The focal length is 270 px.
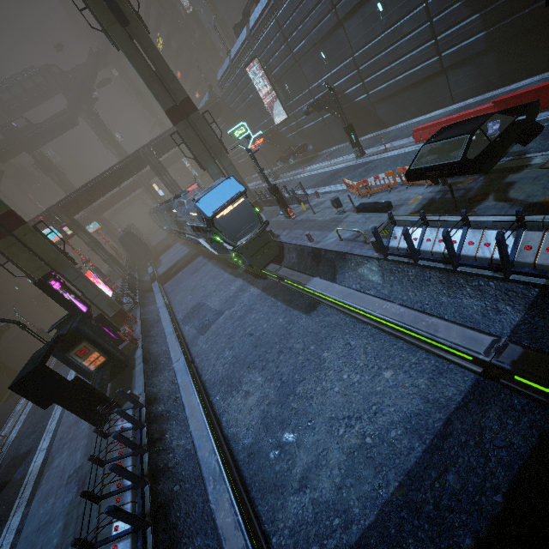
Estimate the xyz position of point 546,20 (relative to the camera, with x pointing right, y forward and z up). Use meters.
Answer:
(12.84, 12.95, 11.99)

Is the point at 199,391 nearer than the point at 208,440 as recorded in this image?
No

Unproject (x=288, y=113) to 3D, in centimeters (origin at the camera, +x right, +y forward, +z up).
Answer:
(159, 3081, 1805)

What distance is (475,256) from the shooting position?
7113 millimetres

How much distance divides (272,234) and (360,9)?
16.5 metres

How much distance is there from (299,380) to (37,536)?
956cm

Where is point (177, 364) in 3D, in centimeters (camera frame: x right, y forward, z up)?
(-454, 1279, -422)

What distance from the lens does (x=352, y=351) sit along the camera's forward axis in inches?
346

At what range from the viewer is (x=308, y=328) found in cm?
1078

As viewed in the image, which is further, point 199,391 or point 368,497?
point 199,391

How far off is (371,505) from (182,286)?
2179 centimetres

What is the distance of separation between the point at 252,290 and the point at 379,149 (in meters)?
13.8

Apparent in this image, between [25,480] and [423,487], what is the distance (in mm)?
15549

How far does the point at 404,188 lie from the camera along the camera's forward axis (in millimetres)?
12953

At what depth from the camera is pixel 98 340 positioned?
14.0 metres

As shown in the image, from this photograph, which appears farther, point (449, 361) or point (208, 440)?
point (208, 440)

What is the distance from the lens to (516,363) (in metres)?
5.42

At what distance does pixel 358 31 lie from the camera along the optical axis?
19.6 metres

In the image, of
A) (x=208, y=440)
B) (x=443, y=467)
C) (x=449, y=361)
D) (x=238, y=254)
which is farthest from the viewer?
(x=238, y=254)

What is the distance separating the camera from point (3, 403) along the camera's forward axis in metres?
23.5

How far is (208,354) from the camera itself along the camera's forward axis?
528 inches

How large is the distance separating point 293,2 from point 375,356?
1075 inches

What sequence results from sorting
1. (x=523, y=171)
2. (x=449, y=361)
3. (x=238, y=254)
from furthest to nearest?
(x=238, y=254) > (x=523, y=171) > (x=449, y=361)
